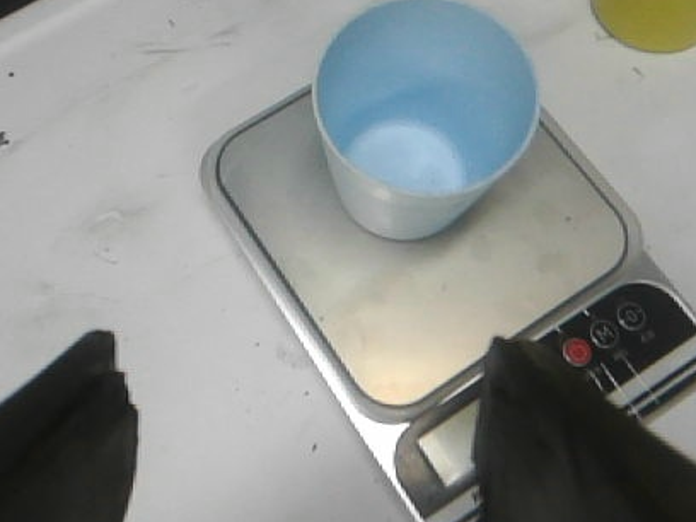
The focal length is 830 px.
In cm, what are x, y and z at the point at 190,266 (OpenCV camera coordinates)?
(-7.2, 0.3, 38.2)

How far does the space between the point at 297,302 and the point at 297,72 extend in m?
0.132

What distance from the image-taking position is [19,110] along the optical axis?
0.402 metres

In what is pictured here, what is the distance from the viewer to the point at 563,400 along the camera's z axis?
9.8cm

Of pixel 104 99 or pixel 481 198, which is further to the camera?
pixel 104 99

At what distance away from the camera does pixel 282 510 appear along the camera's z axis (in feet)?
1.156

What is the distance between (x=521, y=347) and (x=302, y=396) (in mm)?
262

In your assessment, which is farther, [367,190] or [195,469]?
[195,469]

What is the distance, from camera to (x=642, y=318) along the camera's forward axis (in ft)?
1.179

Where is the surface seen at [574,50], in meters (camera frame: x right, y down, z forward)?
(0.114, -0.107, 0.423)

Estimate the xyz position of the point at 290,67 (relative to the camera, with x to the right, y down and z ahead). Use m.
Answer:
(-0.029, -0.097, 0.413)

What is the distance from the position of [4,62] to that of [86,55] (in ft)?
0.133

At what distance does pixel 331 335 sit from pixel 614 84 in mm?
198

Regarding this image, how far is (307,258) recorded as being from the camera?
0.346 meters

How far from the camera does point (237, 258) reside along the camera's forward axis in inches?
15.12

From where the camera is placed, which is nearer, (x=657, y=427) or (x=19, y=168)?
(x=657, y=427)

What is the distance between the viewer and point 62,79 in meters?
0.407

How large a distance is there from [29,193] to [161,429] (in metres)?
0.128

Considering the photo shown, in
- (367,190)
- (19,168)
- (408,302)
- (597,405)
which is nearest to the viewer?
(597,405)

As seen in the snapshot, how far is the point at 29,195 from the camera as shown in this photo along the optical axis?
1.276 feet

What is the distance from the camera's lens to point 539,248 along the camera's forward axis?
0.351 metres

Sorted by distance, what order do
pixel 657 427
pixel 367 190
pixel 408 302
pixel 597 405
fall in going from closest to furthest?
1. pixel 597 405
2. pixel 367 190
3. pixel 408 302
4. pixel 657 427

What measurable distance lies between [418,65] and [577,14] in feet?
0.505
